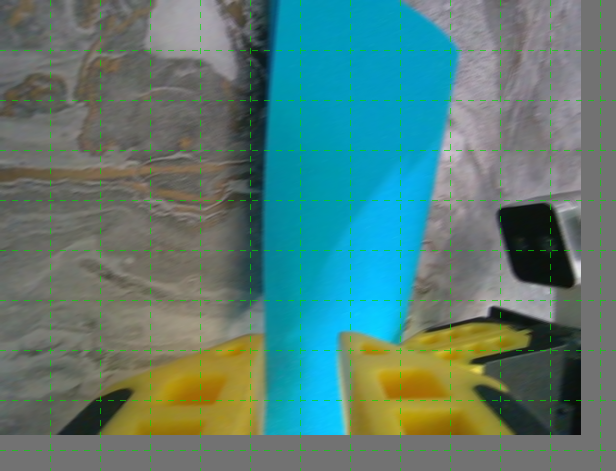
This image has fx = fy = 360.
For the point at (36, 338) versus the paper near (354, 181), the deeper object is the paper near (354, 181).
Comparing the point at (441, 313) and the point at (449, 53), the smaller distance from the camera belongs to the point at (449, 53).
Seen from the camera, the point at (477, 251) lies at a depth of 21.7 cm.
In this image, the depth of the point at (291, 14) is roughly 9.1 cm.
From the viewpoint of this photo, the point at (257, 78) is 8.9 cm away.
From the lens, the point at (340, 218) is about 11.4 cm away.
